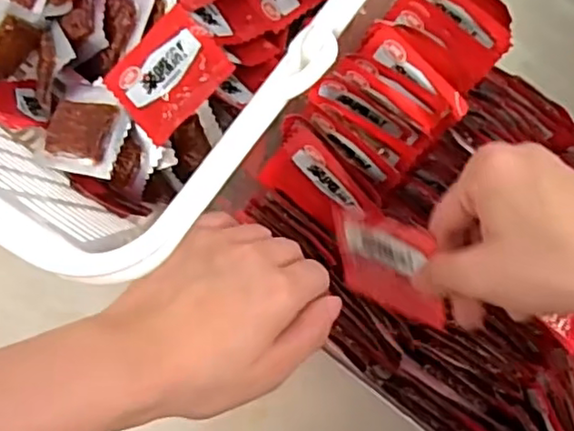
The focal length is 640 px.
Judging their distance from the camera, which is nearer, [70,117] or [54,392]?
[54,392]

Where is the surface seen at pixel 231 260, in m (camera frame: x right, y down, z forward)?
(-0.026, 0.021, 0.296)

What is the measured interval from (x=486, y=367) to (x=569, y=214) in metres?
0.187

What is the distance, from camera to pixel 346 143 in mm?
392

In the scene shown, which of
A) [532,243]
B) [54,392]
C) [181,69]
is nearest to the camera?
[54,392]

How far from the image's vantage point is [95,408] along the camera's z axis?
247 millimetres

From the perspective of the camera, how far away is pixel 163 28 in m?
0.383

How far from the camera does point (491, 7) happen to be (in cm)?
39.6

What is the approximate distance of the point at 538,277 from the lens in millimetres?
267

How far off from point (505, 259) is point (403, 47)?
17.5cm

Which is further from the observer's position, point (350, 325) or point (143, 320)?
point (350, 325)

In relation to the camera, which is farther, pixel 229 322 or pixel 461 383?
pixel 461 383

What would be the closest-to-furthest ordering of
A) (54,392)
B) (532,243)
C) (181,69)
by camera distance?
1. (54,392)
2. (532,243)
3. (181,69)

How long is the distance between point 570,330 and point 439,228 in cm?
14.9

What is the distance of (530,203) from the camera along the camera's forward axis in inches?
10.73

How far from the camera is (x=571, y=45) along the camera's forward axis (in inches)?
17.81

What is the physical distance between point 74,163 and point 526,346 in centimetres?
31.1

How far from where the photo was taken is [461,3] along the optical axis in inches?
15.71

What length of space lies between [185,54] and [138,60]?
31 millimetres

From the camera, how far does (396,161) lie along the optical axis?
403 millimetres

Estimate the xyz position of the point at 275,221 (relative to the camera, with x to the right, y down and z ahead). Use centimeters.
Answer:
(-0.8, 0.4, 42.9)

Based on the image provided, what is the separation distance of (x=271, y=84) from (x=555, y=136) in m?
0.262

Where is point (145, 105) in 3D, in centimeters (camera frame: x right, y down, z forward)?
(-8.9, -6.9, 39.3)
